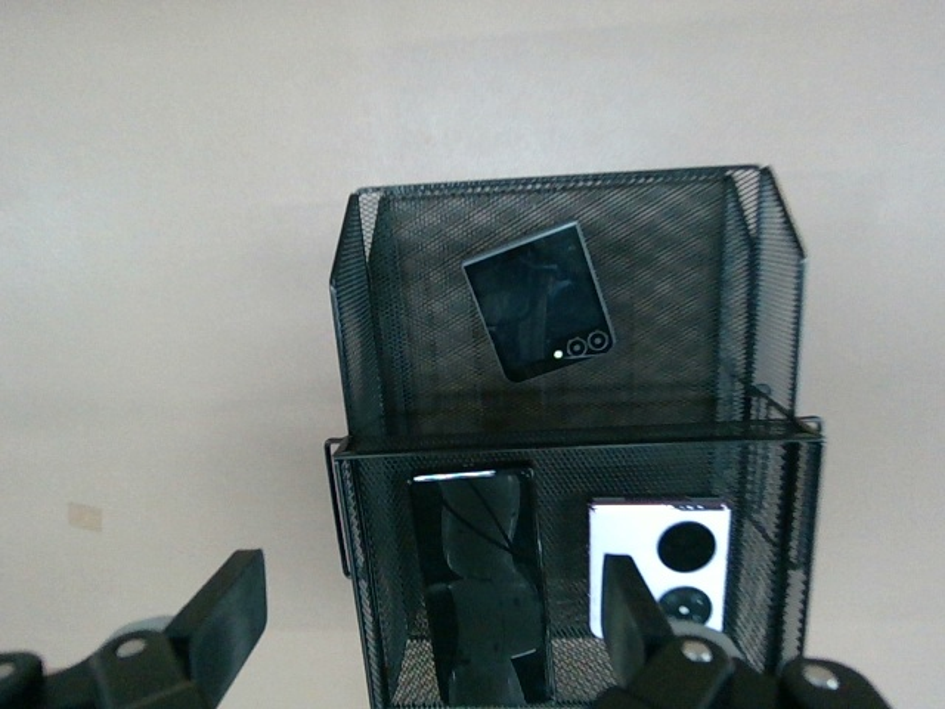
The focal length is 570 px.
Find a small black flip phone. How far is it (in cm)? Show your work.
Location: (538, 300)
Opposite edges: (519, 241), (563, 367)
Size in the image = √((563 − 519)² + (367 − 241)²) = 133 px
True size ≈ 8.2 cm
Depth = focal length × true size / size in the image = 570 × 8.2 / 133 = 35.1 cm
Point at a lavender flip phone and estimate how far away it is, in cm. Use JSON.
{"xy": [660, 559], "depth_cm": 31.0}
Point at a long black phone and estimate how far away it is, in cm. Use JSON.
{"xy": [476, 584], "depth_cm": 32.8}
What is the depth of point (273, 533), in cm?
48.6
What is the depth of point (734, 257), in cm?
39.1
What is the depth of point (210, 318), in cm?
44.1
